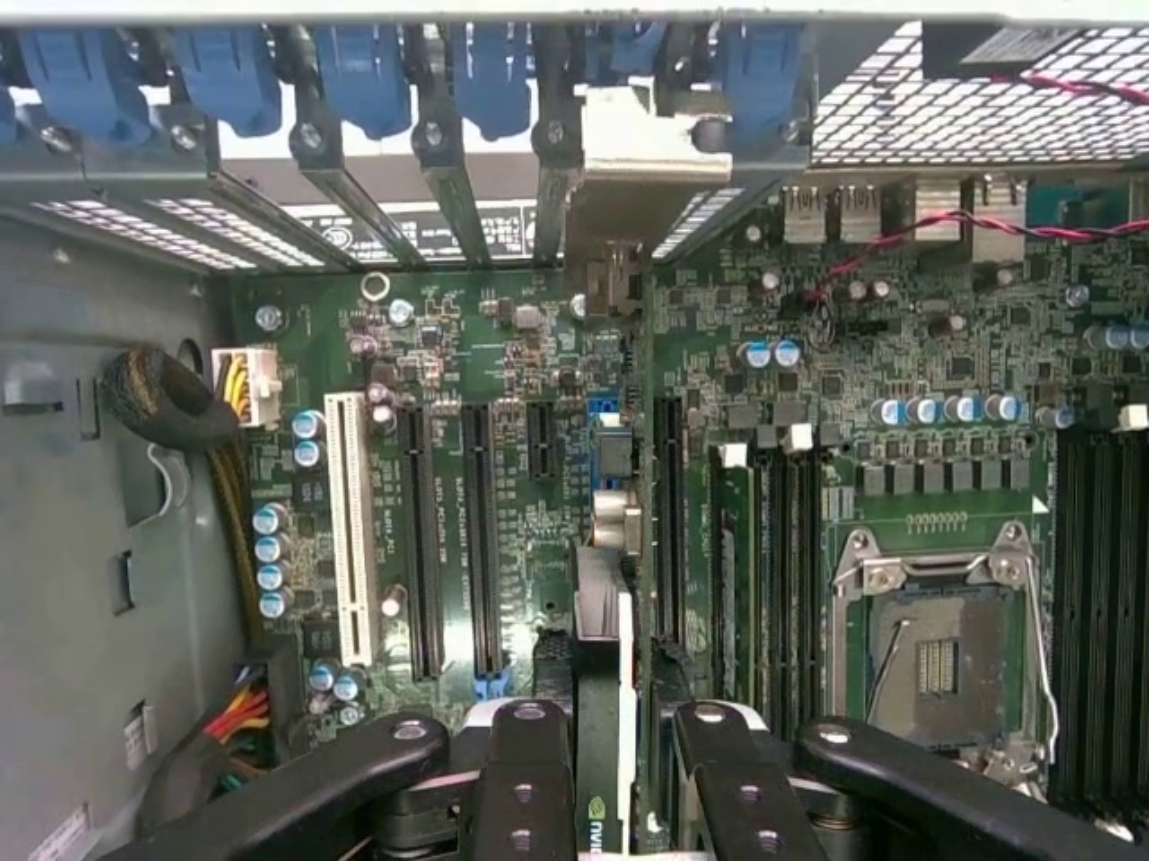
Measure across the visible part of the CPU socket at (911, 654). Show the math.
True size ≈ 7.8 cm
Endpoints: (830, 658), (1043, 650)
Size in pixels = √((1043 − 830)² + (658 − 650)²) = 213 px
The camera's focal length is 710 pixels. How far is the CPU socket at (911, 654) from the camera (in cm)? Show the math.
Distance = focal length × true size ÷ size in pixels = 710 × 7.8 ÷ 213 = 26.0 cm
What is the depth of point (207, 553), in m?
0.21
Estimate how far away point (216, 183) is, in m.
0.12
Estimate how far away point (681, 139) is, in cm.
11.7
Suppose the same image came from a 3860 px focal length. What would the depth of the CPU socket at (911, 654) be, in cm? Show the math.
Distance = focal length × true size ÷ size in pixels = 3860 × 7.8 ÷ 213 = 141.4 cm
